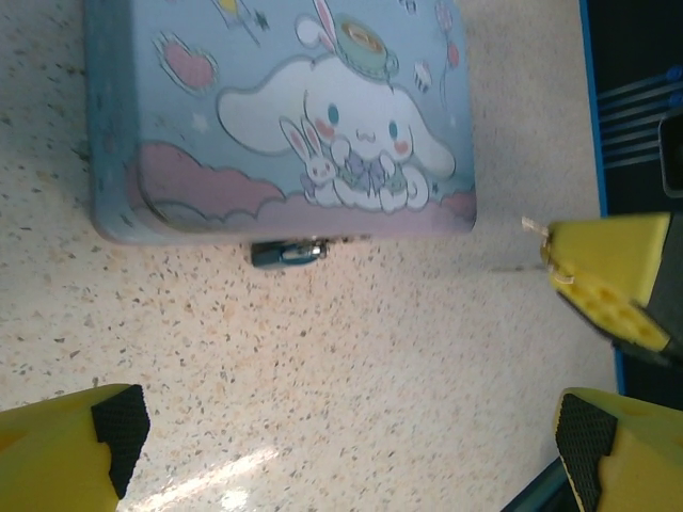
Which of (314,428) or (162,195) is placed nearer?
(162,195)

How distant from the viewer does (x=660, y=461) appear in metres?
0.063

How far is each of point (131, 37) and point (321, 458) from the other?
0.720 ft

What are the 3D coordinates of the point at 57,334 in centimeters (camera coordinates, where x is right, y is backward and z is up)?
(-10.9, -15.8, -3.0)

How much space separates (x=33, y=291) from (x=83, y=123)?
0.070 metres

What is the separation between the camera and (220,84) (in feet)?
0.425

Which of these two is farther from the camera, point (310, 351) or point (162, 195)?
point (310, 351)

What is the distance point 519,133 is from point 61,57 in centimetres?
41.1

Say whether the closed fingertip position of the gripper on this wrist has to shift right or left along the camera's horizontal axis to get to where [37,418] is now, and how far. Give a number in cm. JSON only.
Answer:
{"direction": "left", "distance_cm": 5.6}

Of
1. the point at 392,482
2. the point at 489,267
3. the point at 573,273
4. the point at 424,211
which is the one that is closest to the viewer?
the point at 573,273

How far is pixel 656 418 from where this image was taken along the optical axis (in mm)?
73

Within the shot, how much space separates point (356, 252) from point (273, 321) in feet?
0.244

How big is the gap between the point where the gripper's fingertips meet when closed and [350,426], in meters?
0.174

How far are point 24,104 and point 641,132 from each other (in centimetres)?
74.4

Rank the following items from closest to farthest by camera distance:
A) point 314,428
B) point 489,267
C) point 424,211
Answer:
point 424,211, point 314,428, point 489,267

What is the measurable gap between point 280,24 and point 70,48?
0.302 feet

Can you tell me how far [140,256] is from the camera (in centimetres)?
18.1

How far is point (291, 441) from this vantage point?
0.736 feet

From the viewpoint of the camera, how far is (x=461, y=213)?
0.216 m

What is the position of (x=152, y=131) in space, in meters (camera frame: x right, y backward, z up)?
(-0.053, -0.115, 0.035)

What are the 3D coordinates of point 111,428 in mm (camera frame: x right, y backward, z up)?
(-46, -82, -35)

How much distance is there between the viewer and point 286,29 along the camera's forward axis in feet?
0.485

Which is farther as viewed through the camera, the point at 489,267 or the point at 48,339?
the point at 489,267

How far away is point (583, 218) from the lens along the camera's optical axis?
1.801ft

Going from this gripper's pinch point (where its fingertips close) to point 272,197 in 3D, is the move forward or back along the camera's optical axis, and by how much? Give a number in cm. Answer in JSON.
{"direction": "forward", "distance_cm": 4.6}

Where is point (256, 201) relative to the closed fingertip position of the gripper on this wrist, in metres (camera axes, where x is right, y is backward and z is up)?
(-0.029, -0.042, 0.052)

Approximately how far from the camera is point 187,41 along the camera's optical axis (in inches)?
4.85
